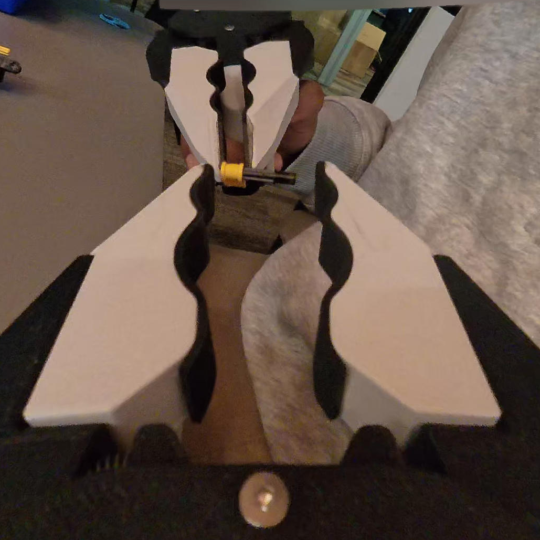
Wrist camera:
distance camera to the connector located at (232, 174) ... 15 cm
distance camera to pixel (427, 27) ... 197 cm
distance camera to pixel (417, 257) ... 9 cm
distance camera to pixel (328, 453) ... 19 cm
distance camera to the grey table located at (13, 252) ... 19 cm
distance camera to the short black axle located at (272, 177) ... 15 cm
